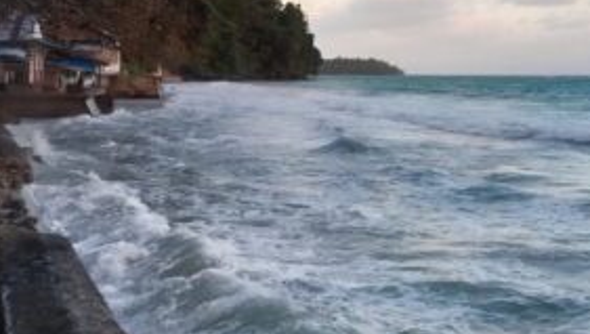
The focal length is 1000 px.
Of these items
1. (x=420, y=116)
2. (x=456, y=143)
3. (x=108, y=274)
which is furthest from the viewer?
(x=420, y=116)

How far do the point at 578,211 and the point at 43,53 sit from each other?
111 feet

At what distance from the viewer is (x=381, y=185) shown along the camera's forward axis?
15826mm

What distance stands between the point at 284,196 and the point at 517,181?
15.8 ft

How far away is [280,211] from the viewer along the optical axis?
41.5 feet

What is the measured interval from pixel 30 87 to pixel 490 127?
19.2 metres

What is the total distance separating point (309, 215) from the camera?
12.3 meters

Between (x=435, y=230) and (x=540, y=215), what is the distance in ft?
7.17

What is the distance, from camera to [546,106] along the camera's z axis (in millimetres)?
55408

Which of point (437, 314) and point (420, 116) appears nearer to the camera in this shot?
point (437, 314)

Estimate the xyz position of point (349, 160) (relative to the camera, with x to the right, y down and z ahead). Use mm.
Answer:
(1127, -130, 20573)

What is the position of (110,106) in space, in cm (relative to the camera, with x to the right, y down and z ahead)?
(-692, -229, 3805)

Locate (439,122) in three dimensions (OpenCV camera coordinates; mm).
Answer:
(5670, -1720, 38980)

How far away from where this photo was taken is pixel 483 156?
2302 cm

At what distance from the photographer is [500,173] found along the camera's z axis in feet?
61.1

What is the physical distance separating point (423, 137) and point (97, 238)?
20838mm

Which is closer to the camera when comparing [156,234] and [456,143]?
[156,234]

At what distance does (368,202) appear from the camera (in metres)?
13.6

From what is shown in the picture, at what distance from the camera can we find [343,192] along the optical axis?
14.9 m

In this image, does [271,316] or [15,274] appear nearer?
[15,274]

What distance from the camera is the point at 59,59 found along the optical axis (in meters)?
45.3

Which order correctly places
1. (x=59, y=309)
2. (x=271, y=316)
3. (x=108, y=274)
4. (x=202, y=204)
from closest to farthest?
1. (x=59, y=309)
2. (x=271, y=316)
3. (x=108, y=274)
4. (x=202, y=204)

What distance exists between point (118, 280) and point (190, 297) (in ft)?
3.44
